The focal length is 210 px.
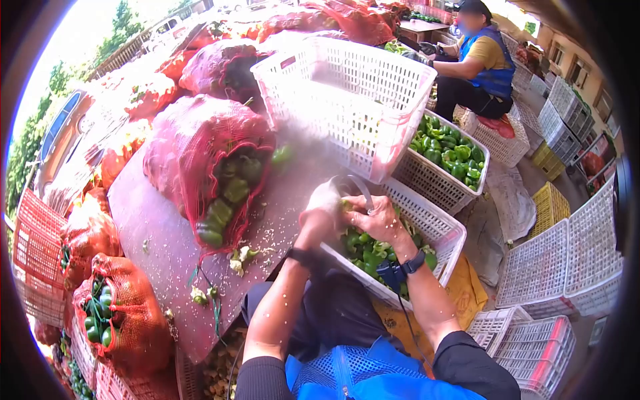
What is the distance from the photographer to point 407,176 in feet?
2.948

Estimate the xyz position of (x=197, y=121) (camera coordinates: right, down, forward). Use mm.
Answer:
(-352, -244, 494)

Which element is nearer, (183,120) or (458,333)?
(458,333)

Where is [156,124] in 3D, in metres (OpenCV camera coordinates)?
(-0.706, -0.352, 0.647)

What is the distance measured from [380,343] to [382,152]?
0.460m

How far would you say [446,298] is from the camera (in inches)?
12.89

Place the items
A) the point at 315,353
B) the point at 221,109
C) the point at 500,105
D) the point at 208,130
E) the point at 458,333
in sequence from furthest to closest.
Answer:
the point at 500,105, the point at 221,109, the point at 208,130, the point at 315,353, the point at 458,333

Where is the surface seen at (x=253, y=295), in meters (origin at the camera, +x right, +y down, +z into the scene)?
(-0.158, 0.230, 0.461)

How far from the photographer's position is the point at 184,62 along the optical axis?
3.576 feet

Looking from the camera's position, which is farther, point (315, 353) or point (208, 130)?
point (208, 130)

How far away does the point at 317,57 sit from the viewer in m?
0.701

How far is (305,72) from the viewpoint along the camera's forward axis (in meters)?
0.719

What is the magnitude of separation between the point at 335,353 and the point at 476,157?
960mm

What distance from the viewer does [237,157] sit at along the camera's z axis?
61.6 centimetres

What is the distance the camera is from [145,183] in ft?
2.512

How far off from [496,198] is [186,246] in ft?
5.107

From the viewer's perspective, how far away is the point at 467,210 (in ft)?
2.882

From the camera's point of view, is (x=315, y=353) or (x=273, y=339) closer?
(x=273, y=339)

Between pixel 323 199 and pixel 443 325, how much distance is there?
14.35 inches

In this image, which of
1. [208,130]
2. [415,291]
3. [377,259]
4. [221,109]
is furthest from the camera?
[377,259]

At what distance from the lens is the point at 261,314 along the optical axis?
0.312 m

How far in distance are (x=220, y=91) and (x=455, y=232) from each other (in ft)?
3.857

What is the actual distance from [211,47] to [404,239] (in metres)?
1.185
